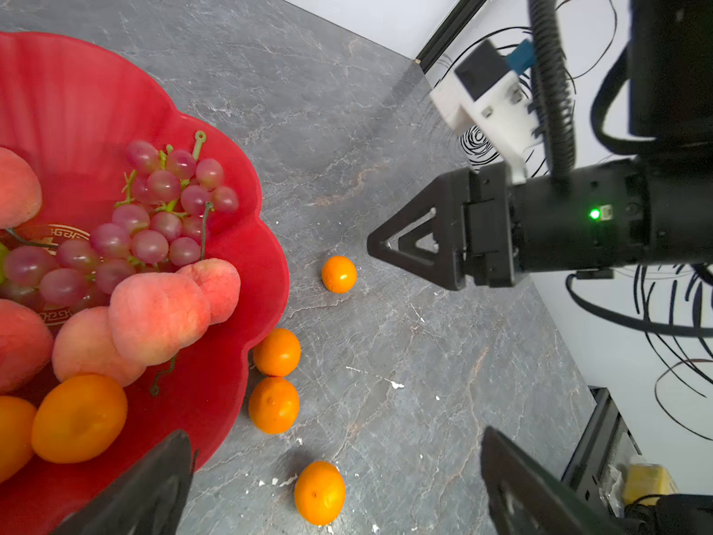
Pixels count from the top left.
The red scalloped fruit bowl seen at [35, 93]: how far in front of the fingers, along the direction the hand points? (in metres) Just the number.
0.147
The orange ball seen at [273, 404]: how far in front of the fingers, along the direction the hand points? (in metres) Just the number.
0.072
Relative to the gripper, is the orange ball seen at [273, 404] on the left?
yes
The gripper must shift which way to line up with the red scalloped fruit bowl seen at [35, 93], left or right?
left
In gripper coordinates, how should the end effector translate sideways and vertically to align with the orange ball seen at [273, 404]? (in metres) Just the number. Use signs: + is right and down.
-0.039, 0.066
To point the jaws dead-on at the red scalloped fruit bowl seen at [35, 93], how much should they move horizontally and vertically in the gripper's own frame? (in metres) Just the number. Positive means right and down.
-0.180, -0.097
